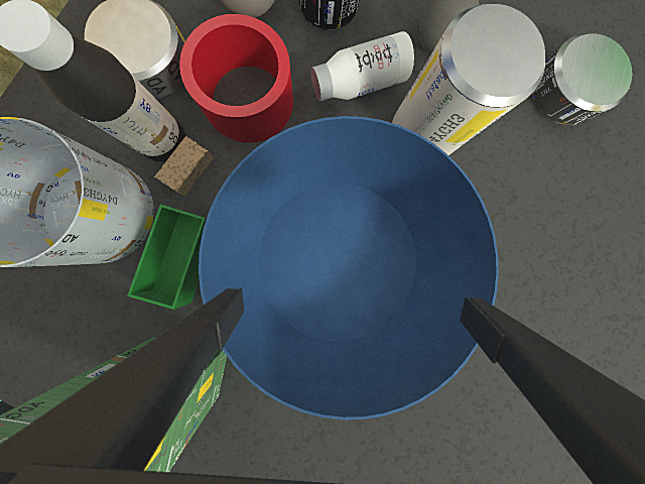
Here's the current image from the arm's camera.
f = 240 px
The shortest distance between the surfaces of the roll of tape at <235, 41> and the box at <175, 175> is 0.025 m.
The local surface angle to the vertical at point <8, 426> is 0 degrees.
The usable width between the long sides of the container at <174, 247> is 0.037 m.
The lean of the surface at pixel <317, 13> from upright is 0 degrees.
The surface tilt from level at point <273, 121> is 90 degrees.
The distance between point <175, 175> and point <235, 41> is 0.142 m.
